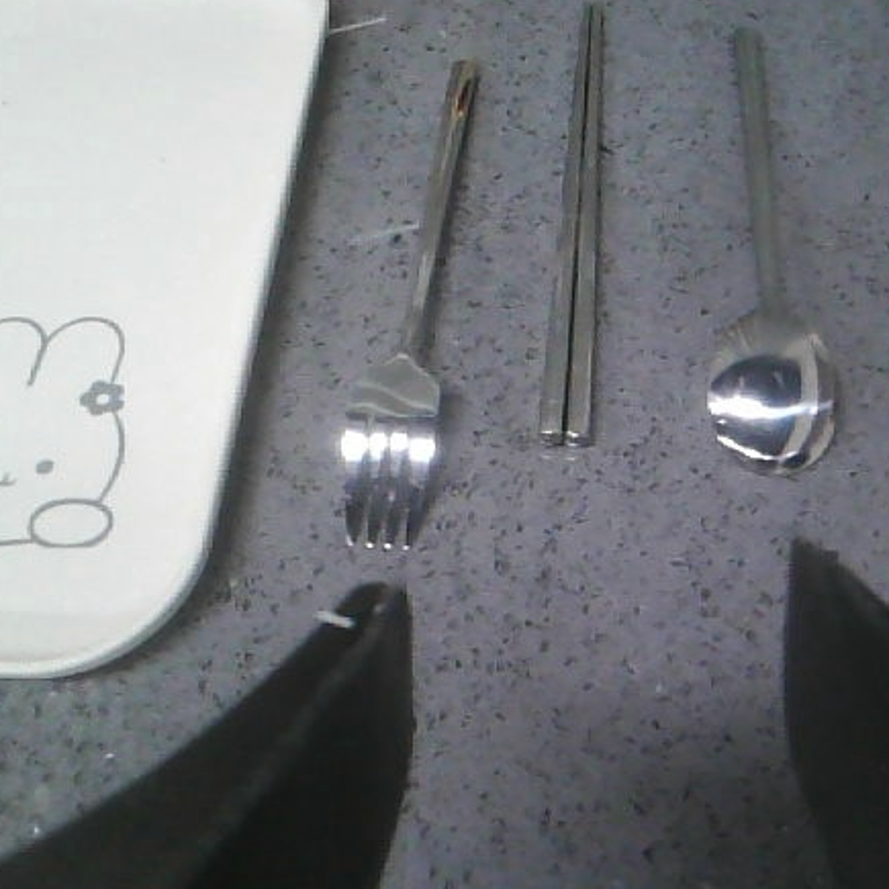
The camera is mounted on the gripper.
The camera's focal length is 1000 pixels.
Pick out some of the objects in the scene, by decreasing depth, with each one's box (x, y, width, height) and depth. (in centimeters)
- metal chopstick: [540, 4, 65, 442], 28.9 cm
- metal spoon: [707, 29, 129, 445], 28.7 cm
- metal fork: [339, 61, 141, 489], 27.7 cm

